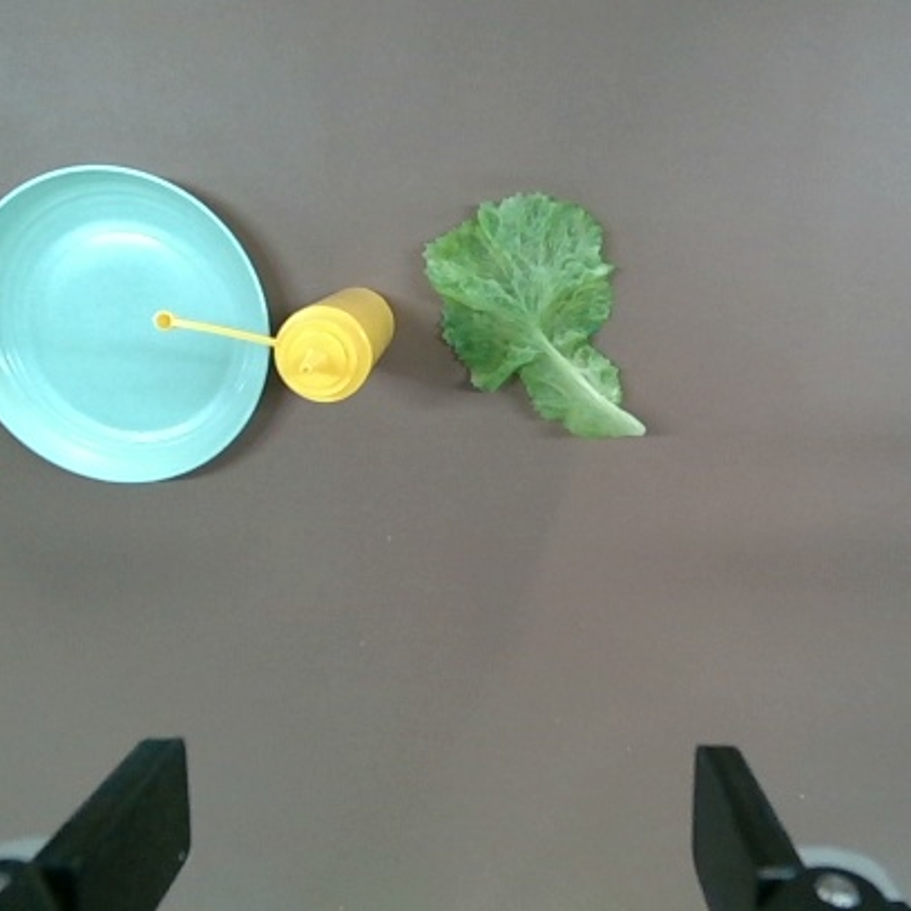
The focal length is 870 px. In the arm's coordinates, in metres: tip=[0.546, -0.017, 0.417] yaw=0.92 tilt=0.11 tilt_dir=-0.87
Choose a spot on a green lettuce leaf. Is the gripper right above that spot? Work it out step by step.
Green lettuce leaf: pixel (516, 273)
Spot straight below the gripper: (497, 401)
Gap right in the picture ≈ 0.014 m
Gap up in the picture ≈ 0.084 m
Picture right, in the arm's axes = (cos(yaw), sin(yaw)) = (cos(0.92), sin(0.92)) = (0.606, 0.796)
Picture up, in the arm's axes = (-sin(yaw), cos(yaw)) = (-0.796, 0.606)
Move = gap right × picture right + gap up × picture up = 0.014 × (0.606, 0.796) + 0.084 × (-0.796, 0.606) = (-0.058, 0.062) m
Target = tip + move = (0.546, -0.017) + (-0.058, 0.062) = (0.488, 0.045) m
Distance to move = √((-0.058)² + 0.062²) = 0.085 m
Lined up (within 0.02 m)? 0.085 ≥ 0.02, so no
